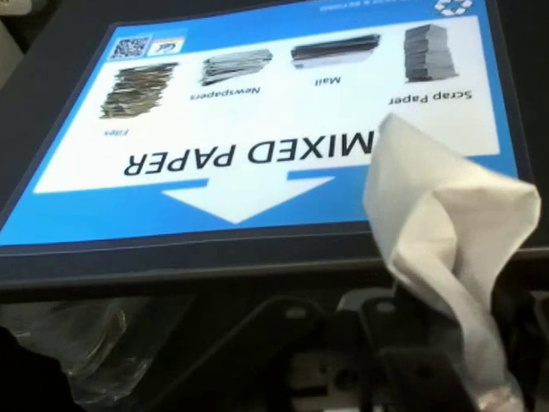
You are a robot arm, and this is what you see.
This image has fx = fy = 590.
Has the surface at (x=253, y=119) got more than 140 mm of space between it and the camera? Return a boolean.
True
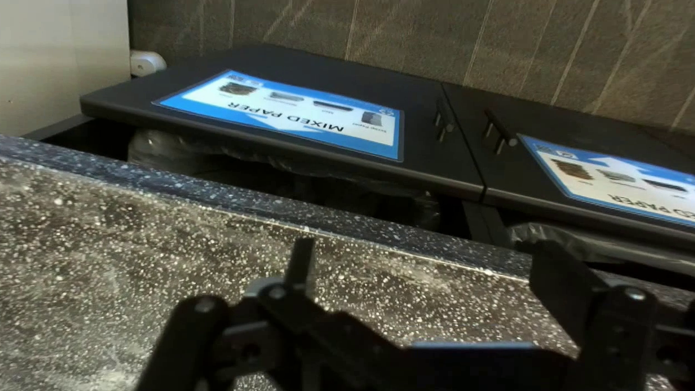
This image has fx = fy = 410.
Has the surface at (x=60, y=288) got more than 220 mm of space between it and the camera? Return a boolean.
True
